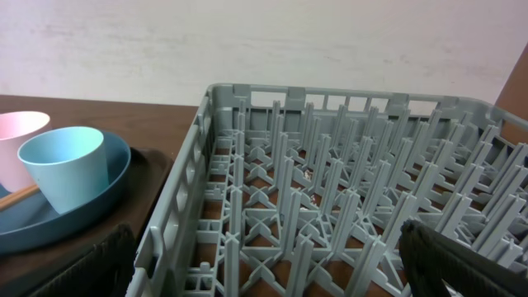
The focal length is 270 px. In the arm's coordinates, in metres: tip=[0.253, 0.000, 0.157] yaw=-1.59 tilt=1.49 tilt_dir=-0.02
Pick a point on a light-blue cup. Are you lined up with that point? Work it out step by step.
Light-blue cup: pixel (67, 145)
Going straight down, the gripper lands: below the picture
Offset right in the picture ≈ -0.223 m
Offset up in the picture ≈ 0.200 m
Picture right, in the arm's axes = (cos(yaw), sin(yaw)) = (cos(-1.59), sin(-1.59)) = (-0.019, -1.000)
Picture up, in the arm's axes = (-sin(yaw), cos(yaw)) = (1.000, -0.019)
Move = offset right × picture right + offset up × picture up = -0.223 × (-0.019, -1.000) + 0.200 × (1.000, -0.019) = (0.204, 0.219) m
Goal = tip + move = (0.253, 0.000) + (0.204, 0.219) = (0.457, 0.219) m
Length of the move = √(0.204² + 0.219²) = 0.299 m
Lined up (within 0.02 m)? 0.299 ≥ 0.02, so no
